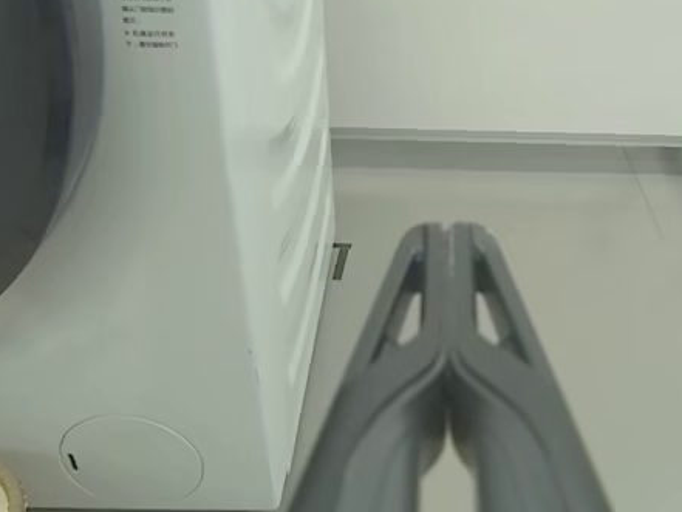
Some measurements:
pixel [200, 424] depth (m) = 0.576
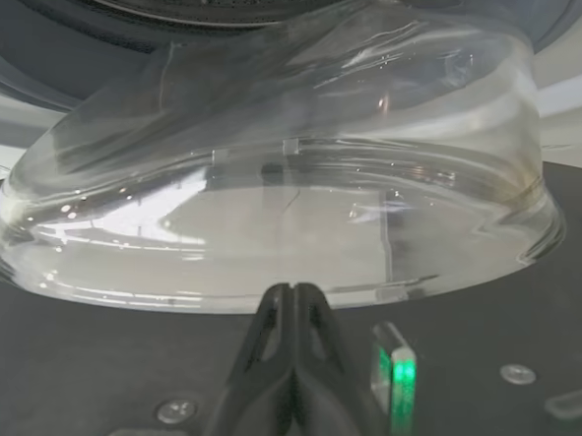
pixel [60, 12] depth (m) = 0.304
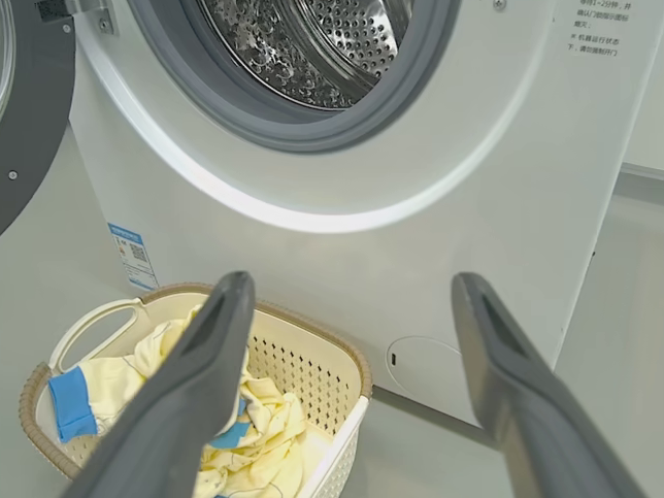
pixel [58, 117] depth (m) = 0.513
